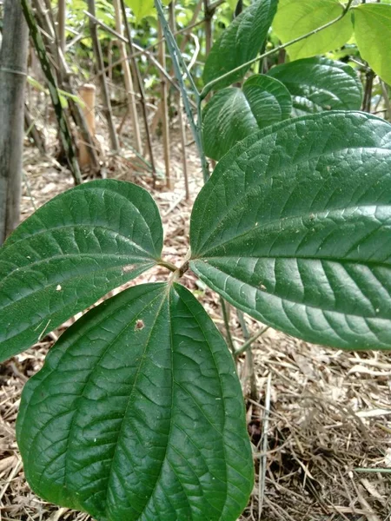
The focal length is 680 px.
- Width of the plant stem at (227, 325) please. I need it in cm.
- Maybe 0.4 centimetres.
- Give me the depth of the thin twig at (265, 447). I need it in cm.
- I'd estimate 62.2 centimetres.
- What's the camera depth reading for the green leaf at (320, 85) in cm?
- 59.9 centimetres.
